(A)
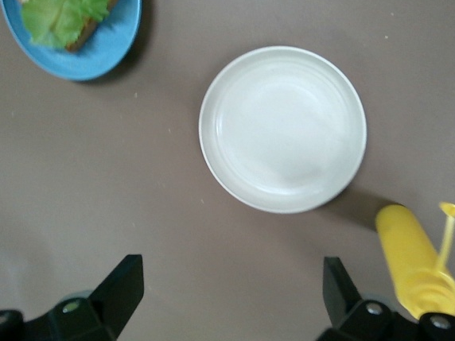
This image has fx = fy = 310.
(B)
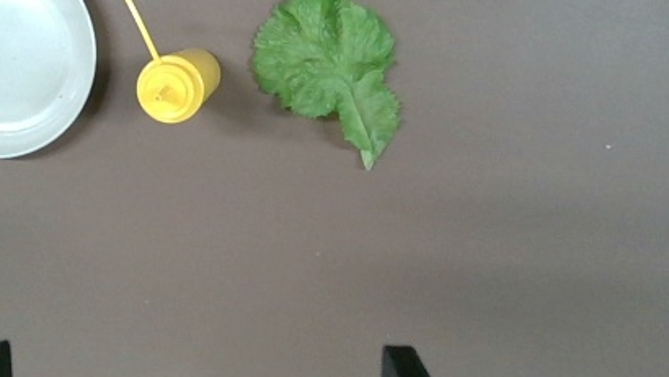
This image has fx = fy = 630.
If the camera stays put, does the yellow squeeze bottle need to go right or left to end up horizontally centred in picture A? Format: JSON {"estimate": "left"}
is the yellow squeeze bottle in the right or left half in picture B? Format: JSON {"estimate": "left"}
